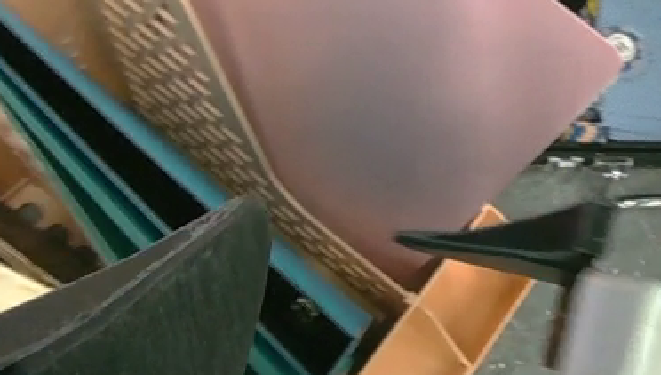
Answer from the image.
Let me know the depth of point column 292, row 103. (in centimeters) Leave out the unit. 46.9
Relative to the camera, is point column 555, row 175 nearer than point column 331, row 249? no
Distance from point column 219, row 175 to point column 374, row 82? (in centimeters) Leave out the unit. 20.4
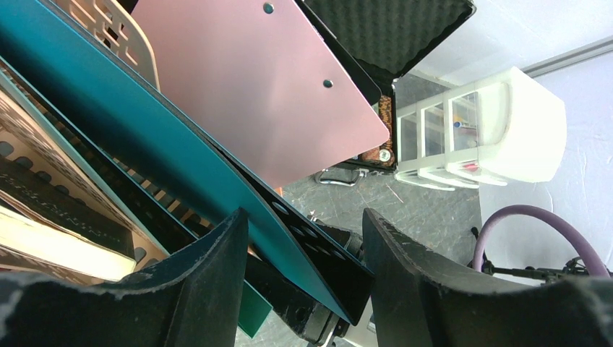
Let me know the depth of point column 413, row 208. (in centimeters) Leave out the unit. 74.5
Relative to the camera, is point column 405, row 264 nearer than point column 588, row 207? yes
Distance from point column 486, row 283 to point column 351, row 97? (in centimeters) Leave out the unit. 21.4
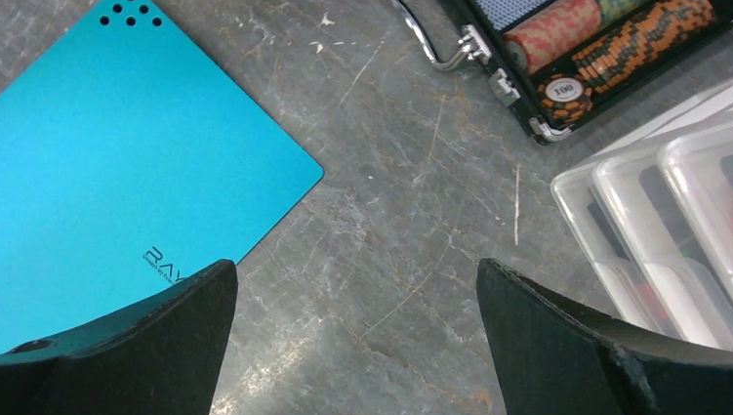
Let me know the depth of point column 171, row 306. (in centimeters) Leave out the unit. 9.7
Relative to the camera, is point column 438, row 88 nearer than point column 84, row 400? no
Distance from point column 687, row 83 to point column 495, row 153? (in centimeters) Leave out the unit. 18.4
